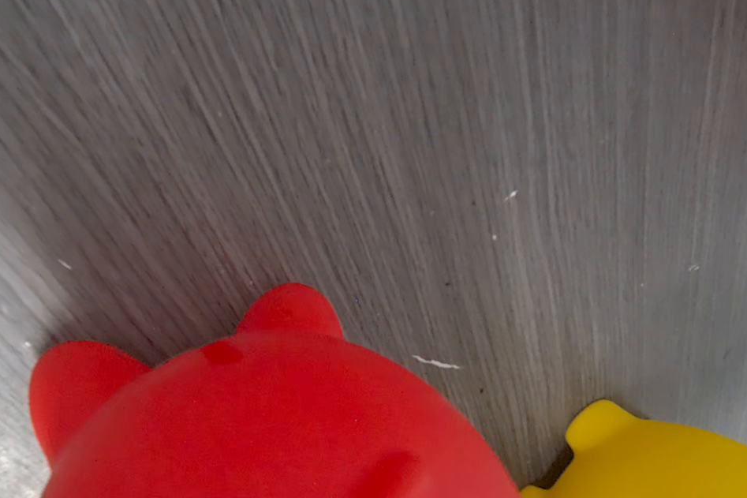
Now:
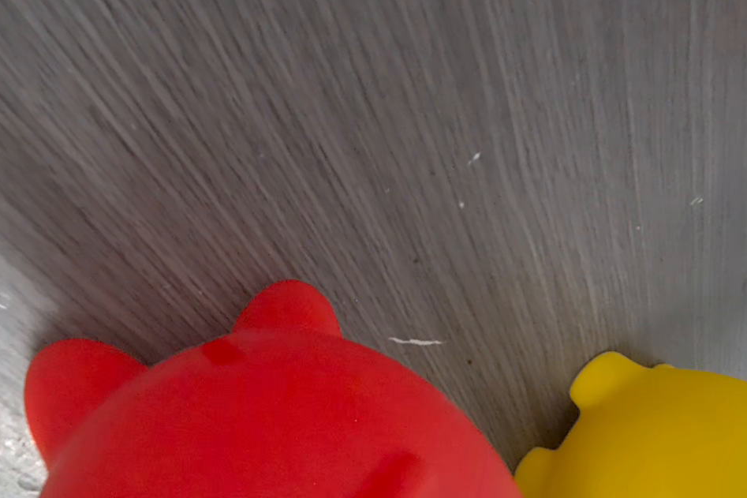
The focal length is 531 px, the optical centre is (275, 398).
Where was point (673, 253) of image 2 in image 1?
[668, 314]
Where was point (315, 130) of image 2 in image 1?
[377, 145]
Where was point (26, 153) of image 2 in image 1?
[118, 121]
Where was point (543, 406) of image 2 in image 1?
[540, 445]
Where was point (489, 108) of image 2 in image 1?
[529, 152]
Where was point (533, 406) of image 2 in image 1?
[531, 444]
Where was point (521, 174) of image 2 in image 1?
[549, 218]
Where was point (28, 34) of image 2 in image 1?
[142, 11]
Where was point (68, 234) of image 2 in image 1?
[141, 205]
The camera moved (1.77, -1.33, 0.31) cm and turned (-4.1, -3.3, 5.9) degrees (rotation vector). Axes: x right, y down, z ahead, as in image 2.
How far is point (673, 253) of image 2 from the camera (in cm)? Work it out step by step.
Same point in image 1: (668, 314)
Lens distortion: small, but non-square pixels can throw off triangulation
Estimated depth ≈ 21.0 cm
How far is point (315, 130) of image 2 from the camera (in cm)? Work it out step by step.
Same point in image 1: (377, 145)
Lens distortion: small, but non-square pixels can throw off triangulation
Estimated depth ≈ 12.9 cm
